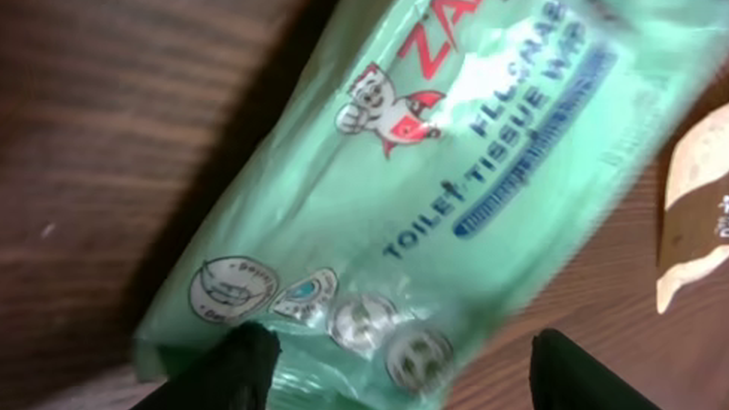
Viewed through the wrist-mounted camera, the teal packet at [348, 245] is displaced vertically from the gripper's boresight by 1.6 centimetres up.
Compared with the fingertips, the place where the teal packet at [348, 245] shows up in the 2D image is higher.
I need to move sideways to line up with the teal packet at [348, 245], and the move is 1.1 centimetres to the left.
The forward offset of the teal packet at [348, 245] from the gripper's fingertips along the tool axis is 1.4 centimetres.
